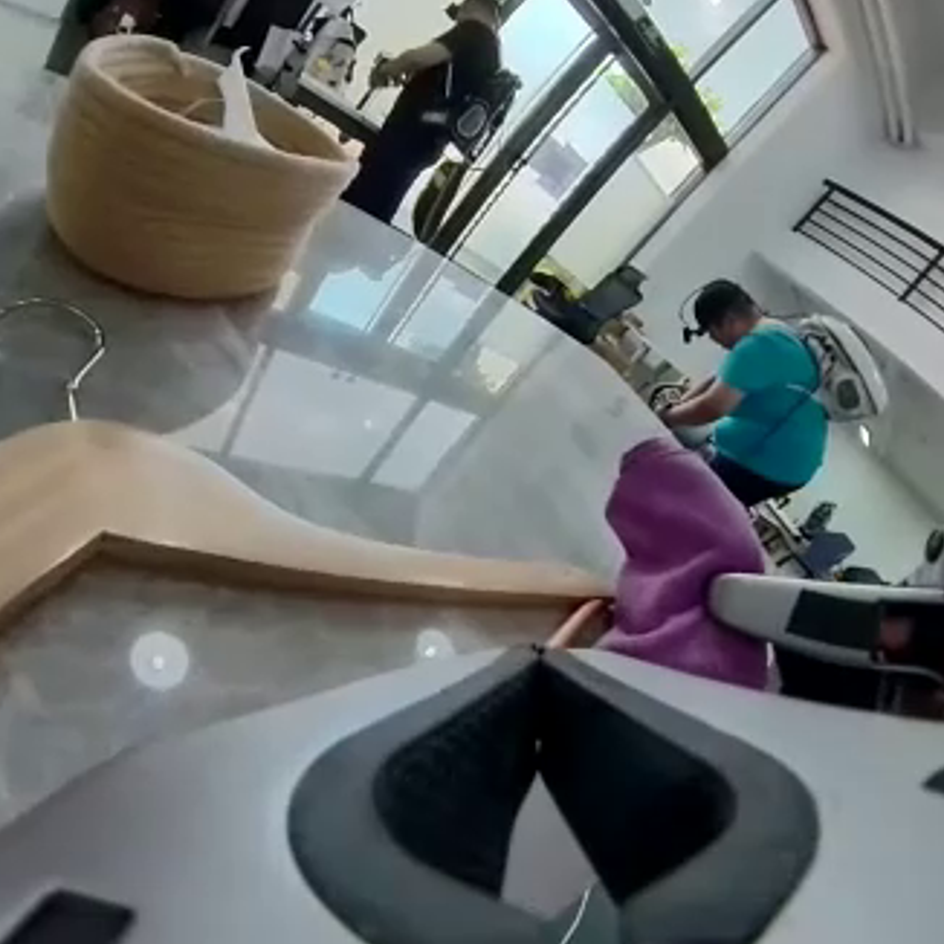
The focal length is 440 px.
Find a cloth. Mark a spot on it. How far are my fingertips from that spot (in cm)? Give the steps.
Where the fingertips would meet: at (559, 633), depth ≈ 11.0 cm
Cloth: at (681, 554), depth ≈ 21.4 cm
Forward = object depth − fingertip depth = 21.4 − 11.0 = 10.4 cm
Right of the fingertips ≈ 7.0 cm
Down from the fingertips ≈ 1.0 cm
Total distance = √(forward² + right² + down²) = √(10.4² + 7.0² + 1.0²) = 12.6 cm
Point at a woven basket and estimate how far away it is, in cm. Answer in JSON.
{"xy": [198, 169], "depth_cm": 14.0}
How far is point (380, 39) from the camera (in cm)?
218.2
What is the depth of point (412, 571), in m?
0.171
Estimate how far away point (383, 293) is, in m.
0.385
